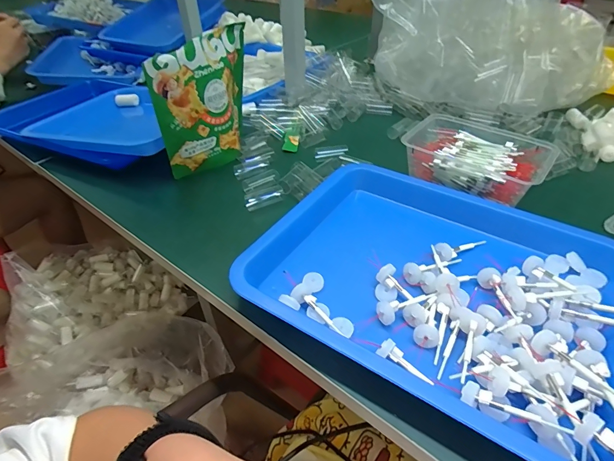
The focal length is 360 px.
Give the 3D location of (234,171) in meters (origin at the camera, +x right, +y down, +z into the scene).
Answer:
(-0.104, -0.085, 0.519)

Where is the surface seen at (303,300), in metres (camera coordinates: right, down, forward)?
(-0.003, 0.066, 0.339)

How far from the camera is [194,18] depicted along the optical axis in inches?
32.81

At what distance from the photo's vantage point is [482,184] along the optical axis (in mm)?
437

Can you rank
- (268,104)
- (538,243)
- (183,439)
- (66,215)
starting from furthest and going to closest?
(66,215)
(268,104)
(538,243)
(183,439)

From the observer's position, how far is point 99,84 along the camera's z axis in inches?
30.21

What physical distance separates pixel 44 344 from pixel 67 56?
26.53 inches

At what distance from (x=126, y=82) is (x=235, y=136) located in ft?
1.394

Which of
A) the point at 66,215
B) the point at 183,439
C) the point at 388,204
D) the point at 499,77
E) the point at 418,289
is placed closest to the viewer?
the point at 183,439

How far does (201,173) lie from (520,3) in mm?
619

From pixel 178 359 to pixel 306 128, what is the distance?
0.475 m

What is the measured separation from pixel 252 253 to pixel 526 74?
0.538 metres

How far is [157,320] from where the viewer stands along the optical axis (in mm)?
830

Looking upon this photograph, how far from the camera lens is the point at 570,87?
2.013 ft

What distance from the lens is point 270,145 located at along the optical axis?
57.4 centimetres

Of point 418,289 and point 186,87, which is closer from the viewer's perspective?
point 418,289

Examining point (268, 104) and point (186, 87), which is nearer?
point (186, 87)

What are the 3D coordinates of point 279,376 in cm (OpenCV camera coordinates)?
(-7.8, 41.4, 102.0)

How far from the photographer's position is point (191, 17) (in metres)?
0.824

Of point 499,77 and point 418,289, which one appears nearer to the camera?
point 418,289

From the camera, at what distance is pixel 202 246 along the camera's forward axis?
44.0 cm

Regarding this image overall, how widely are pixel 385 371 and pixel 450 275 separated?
0.111 m

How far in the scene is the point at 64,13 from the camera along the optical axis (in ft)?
3.436
